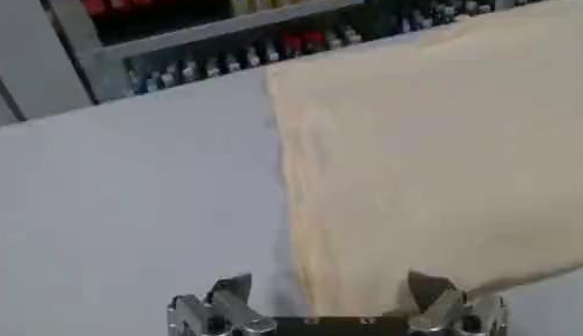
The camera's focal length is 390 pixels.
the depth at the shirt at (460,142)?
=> About 33.2 centimetres
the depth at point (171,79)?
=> About 131.8 centimetres
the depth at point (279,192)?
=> About 32.6 centimetres
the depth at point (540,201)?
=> About 25.7 centimetres
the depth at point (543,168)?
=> About 28.3 centimetres
